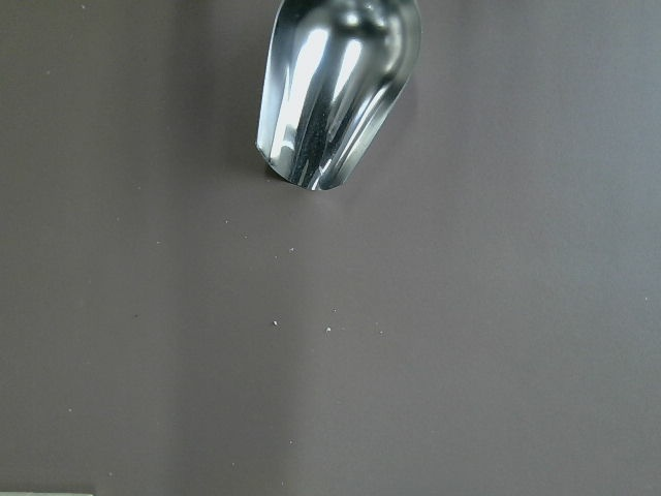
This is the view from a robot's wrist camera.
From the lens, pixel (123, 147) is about 361 mm away.
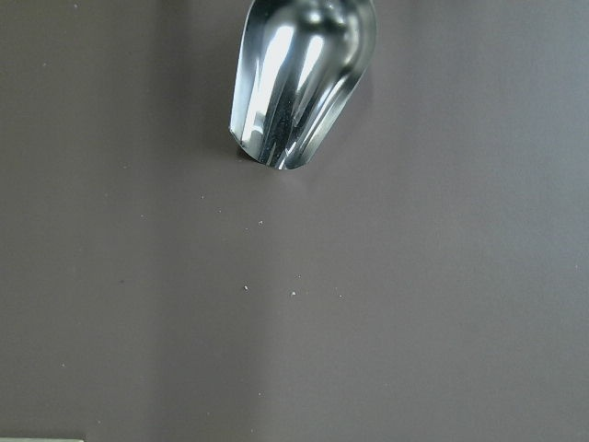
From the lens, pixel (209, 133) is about 355 mm away.
